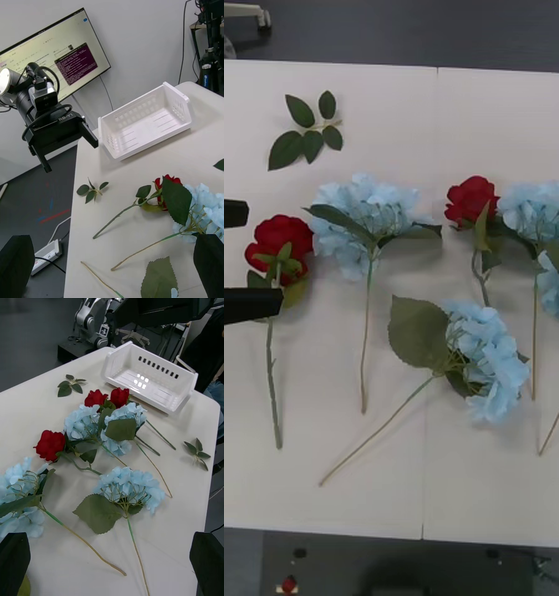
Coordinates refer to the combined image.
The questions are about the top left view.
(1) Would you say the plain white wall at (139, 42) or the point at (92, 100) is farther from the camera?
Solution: point at (92, 100)
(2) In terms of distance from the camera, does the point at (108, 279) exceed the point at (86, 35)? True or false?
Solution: false
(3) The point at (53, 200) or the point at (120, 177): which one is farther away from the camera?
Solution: point at (53, 200)
